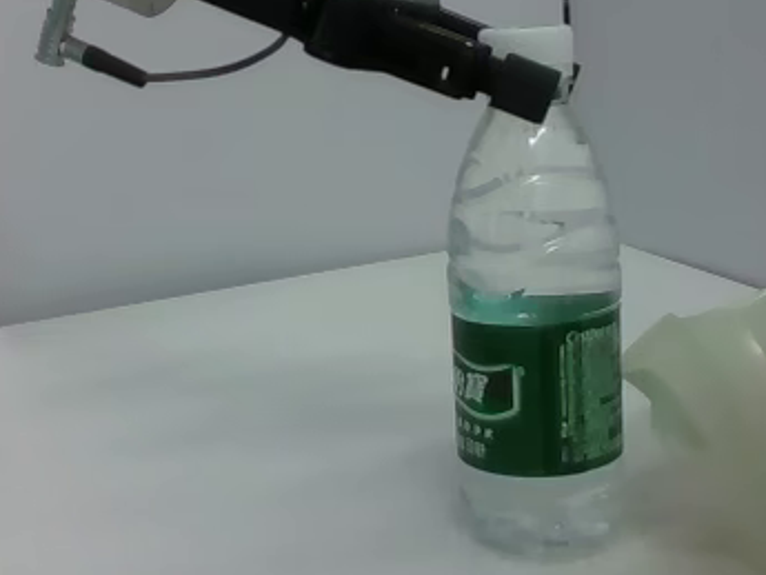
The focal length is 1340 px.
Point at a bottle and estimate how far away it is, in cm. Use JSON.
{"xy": [536, 269], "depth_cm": 43.7}
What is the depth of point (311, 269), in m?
0.902
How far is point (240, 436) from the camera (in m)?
0.604
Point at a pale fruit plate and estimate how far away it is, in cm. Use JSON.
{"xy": [722, 374], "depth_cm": 53.4}
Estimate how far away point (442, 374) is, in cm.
67.3
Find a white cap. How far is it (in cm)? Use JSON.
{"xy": [536, 43], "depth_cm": 43.6}
